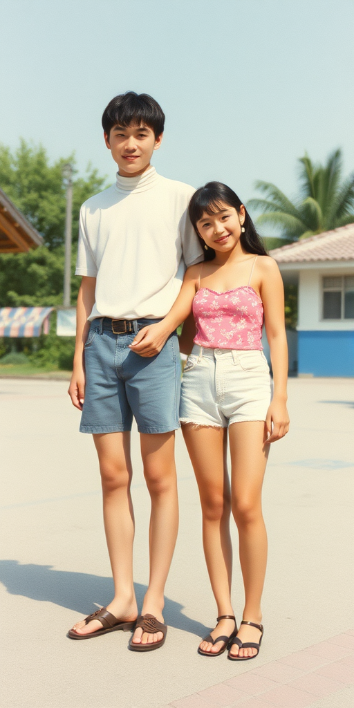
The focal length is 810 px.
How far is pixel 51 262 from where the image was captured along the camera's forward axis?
3769 cm

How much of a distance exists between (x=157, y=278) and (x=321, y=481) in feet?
12.8

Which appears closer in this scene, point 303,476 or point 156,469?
point 156,469

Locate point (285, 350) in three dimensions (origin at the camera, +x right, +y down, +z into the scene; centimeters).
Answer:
(41, -1, 308)

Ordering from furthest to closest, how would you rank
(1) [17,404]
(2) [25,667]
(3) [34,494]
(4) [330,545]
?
1. (1) [17,404]
2. (3) [34,494]
3. (4) [330,545]
4. (2) [25,667]

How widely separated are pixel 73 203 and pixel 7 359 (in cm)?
844

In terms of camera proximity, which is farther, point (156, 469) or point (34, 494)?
point (34, 494)

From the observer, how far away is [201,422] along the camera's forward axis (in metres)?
3.06

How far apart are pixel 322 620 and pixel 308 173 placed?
31.8 meters

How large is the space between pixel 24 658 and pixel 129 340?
1.24 metres

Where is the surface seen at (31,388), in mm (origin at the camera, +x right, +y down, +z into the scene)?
(-3544, 850, 19781)

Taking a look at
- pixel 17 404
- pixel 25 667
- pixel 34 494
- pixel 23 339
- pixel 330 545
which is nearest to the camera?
pixel 25 667

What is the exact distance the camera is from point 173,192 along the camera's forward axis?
3.28 meters

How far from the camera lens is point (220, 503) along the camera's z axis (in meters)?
3.11

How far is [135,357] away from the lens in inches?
124

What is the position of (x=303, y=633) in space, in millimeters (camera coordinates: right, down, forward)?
(501, 1110, 3225)

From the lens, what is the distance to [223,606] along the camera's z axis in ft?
10.3

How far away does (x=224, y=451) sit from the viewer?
315 cm

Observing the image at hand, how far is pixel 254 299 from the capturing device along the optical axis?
307 cm

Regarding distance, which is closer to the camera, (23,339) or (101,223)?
(101,223)

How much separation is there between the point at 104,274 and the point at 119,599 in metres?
1.31

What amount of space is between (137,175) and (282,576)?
2.08 m

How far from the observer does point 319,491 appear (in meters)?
6.19
